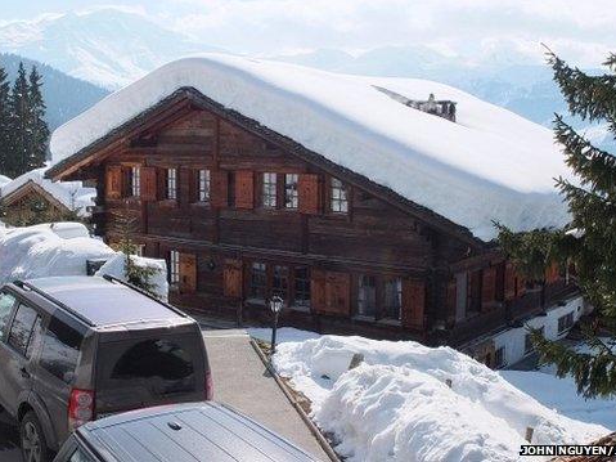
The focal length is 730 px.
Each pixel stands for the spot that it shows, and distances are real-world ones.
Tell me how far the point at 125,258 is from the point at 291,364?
530 cm

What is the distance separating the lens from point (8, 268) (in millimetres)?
18717

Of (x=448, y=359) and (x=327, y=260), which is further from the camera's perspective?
(x=327, y=260)

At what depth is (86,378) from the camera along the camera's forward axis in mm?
7043

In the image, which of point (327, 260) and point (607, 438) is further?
point (327, 260)

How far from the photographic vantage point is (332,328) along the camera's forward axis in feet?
64.8

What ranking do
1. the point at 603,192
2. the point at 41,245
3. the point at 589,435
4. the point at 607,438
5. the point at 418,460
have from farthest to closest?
the point at 41,245 > the point at 589,435 > the point at 603,192 > the point at 418,460 > the point at 607,438

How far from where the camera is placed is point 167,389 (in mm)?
7456

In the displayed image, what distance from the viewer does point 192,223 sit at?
22391mm

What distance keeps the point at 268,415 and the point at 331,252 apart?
9958 mm

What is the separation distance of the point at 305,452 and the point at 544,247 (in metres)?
5.90

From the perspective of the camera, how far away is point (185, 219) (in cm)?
2251

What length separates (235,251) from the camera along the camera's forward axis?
21.4 meters

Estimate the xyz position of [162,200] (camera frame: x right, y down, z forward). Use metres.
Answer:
(-4.59, -0.97, 23.06)

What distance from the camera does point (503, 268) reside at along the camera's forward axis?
21.5m

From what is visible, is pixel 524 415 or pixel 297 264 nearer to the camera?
pixel 524 415

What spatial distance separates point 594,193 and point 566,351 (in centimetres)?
209

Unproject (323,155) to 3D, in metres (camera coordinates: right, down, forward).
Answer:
(0.39, -1.95, 18.75)

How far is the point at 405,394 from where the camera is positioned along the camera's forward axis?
8992 millimetres

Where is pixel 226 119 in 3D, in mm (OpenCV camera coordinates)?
(-2254, -3112, 20331)

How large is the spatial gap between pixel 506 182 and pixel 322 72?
1290cm

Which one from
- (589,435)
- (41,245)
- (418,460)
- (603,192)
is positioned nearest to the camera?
(418,460)

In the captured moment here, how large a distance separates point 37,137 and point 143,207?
58.2m
